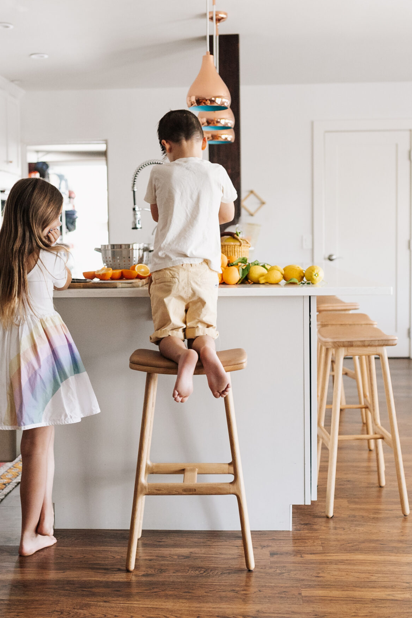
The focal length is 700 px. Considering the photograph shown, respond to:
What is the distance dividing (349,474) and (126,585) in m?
1.40

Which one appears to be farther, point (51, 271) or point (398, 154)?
point (398, 154)

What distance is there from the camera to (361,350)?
277cm

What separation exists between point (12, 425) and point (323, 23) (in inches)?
126

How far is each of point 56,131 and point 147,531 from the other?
4.42 metres

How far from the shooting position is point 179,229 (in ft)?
7.16

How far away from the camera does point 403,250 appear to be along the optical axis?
240 inches

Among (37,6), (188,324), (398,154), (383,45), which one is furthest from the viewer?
(398,154)

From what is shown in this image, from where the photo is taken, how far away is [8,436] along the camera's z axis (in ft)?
8.86

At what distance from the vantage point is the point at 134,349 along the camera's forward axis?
2.48 meters

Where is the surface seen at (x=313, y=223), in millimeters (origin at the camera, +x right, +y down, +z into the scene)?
(935, -745, 6083)

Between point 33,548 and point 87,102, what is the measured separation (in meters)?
4.56

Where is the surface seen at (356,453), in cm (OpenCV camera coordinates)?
(75, 72, 351)

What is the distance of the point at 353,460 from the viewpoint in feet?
11.1

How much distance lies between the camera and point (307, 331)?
2448mm

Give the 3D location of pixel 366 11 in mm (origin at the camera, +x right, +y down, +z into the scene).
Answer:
(919, -1709, 4002)

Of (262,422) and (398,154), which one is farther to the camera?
(398,154)

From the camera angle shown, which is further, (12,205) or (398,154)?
(398,154)

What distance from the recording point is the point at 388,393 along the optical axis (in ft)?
8.91

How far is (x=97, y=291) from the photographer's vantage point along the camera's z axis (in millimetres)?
2399

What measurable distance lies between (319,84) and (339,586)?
478cm

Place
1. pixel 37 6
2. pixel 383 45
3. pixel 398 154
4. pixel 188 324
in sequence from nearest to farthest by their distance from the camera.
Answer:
pixel 188 324 < pixel 37 6 < pixel 383 45 < pixel 398 154

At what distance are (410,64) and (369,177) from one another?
1.02 m
